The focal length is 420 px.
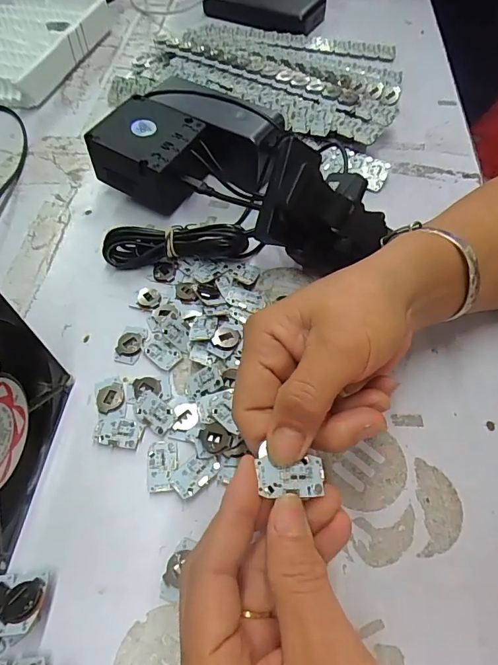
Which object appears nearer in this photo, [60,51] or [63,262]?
[63,262]

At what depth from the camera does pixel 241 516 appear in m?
0.164

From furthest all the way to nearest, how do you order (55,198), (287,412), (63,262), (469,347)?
1. (55,198)
2. (63,262)
3. (469,347)
4. (287,412)

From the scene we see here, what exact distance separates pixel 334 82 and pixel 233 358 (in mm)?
343

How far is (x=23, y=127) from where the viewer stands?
45.2 cm

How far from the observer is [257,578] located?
0.584 feet

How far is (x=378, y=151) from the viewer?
16.46 inches

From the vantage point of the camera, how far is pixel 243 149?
35.9 centimetres

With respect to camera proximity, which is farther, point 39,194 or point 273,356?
point 39,194

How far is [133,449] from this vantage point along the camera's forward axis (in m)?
0.262

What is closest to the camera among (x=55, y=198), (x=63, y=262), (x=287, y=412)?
(x=287, y=412)

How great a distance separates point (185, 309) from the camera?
31.3 cm

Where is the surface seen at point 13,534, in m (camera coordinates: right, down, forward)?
(-0.133, 0.114, 0.237)

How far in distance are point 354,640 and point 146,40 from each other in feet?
2.174

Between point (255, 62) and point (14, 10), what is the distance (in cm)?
35.4

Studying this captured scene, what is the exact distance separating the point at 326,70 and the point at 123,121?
249mm

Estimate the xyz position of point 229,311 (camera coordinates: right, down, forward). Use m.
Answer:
(-0.014, -0.015, 0.310)

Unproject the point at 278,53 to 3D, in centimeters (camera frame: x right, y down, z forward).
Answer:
(3.4, -32.2, 48.5)

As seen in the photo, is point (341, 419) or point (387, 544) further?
point (387, 544)

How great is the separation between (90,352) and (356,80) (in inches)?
15.53

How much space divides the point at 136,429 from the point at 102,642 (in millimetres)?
110

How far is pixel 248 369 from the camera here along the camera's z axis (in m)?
0.198

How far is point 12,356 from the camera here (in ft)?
0.847
